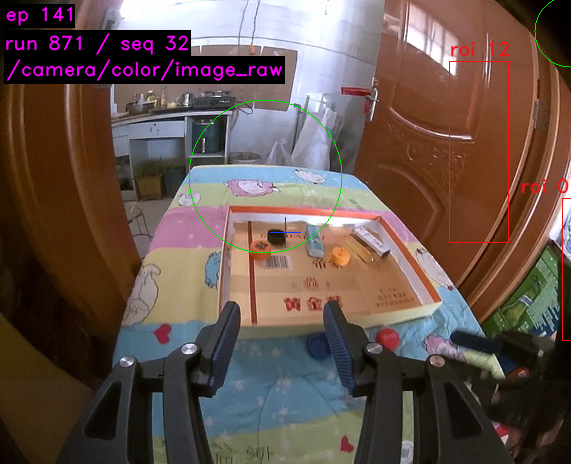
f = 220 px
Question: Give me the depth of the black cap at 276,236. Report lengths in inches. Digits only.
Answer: 13.9

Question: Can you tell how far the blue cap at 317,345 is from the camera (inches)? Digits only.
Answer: 8.3

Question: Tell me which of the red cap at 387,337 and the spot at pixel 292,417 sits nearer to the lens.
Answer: spot at pixel 292,417

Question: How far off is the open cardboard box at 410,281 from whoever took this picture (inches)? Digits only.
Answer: 12.5

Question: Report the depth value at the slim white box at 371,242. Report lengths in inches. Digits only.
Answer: 14.5

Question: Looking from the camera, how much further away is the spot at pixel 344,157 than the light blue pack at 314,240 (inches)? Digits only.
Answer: 48.6

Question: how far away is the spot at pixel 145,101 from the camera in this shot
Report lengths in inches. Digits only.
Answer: 53.9

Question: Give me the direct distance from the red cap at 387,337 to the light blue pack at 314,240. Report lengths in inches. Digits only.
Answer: 7.1

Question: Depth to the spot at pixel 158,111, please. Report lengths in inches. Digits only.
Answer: 46.7

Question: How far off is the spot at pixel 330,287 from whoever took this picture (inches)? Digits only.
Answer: 11.3

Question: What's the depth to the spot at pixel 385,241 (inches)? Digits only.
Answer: 15.4

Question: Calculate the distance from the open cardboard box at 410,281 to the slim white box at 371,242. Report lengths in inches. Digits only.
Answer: 3.9

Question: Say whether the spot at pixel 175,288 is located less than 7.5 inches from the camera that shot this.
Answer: no

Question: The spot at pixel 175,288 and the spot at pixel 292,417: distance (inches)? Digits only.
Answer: 7.9

